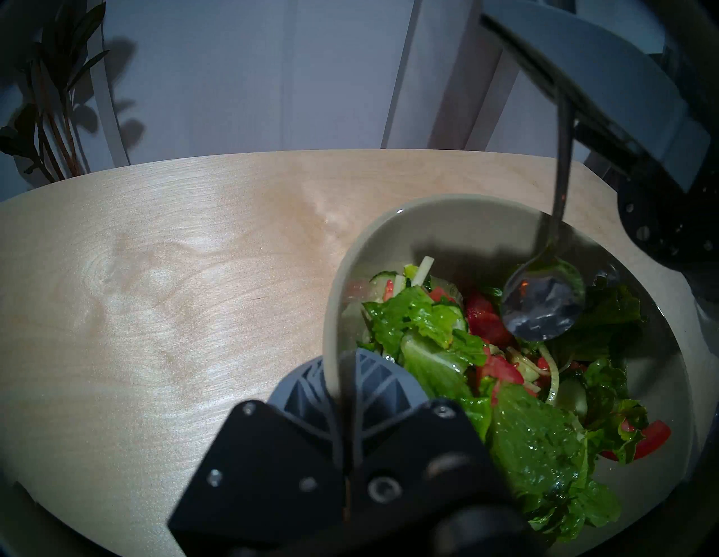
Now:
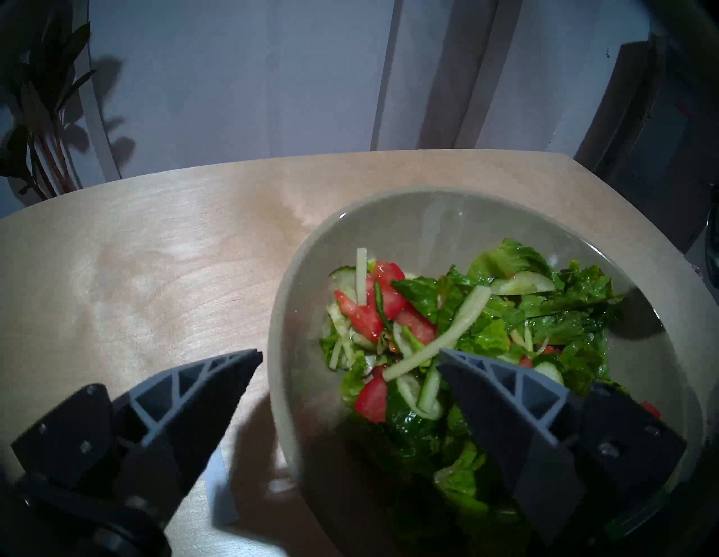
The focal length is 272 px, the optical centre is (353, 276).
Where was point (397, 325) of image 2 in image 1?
moved
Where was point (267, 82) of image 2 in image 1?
[281, 72]
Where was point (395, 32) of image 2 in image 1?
[412, 29]
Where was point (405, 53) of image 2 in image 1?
[421, 51]
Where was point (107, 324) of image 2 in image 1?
[123, 317]
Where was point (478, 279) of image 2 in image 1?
moved
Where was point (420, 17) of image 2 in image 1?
[438, 16]
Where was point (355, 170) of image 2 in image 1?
[376, 168]
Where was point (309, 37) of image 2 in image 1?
[326, 30]
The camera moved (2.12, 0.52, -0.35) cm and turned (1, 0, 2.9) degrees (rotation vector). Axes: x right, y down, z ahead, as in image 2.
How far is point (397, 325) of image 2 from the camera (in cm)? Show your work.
In image 1: it moved, so can't triangulate
Depth by eye ~ 14.8 cm
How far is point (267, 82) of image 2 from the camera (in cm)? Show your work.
In image 1: (281, 72)
Lens distortion: too large to triangulate
Depth by eye ~ 117.7 cm
